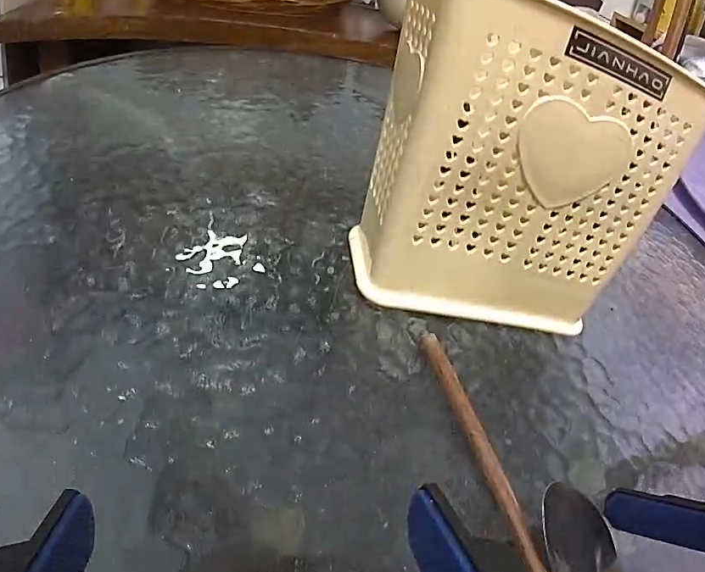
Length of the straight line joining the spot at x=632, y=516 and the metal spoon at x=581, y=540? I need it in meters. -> Just about 0.023 m.
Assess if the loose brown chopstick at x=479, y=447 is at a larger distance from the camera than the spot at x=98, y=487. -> yep
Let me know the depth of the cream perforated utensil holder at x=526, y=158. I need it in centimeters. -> Close to 19.9 cm.
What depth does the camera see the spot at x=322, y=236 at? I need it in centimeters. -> Somewhere near 28.2 cm.
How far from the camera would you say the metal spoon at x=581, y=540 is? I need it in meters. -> Depth: 0.177 m.
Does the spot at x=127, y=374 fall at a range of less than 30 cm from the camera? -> yep
